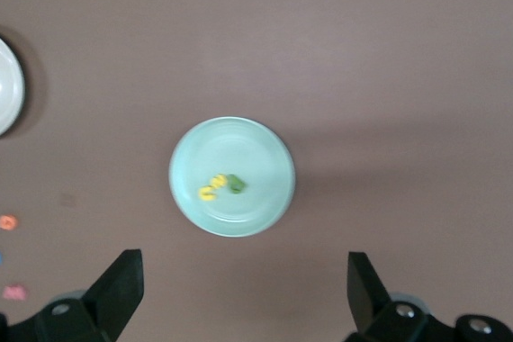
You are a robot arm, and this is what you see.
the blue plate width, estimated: 20.4 cm
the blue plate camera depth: 57.6 cm
